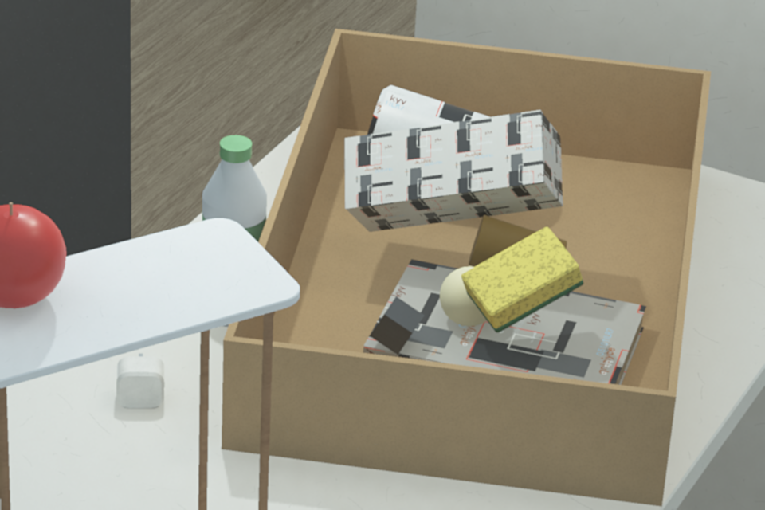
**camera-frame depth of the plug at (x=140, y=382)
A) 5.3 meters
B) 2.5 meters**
B)

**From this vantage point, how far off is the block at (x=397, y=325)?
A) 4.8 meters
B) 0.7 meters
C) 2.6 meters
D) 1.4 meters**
C)

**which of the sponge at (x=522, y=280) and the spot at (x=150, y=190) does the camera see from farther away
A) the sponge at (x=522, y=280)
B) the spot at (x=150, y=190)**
B)

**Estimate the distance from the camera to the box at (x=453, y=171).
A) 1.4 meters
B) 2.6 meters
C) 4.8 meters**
B)

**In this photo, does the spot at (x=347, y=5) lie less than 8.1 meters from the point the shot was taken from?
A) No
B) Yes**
B)

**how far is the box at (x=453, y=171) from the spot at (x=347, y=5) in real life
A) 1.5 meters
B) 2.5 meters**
B)

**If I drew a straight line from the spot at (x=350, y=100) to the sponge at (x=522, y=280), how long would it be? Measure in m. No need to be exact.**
0.5 meters

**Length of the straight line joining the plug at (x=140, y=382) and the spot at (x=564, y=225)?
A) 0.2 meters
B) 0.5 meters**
B)

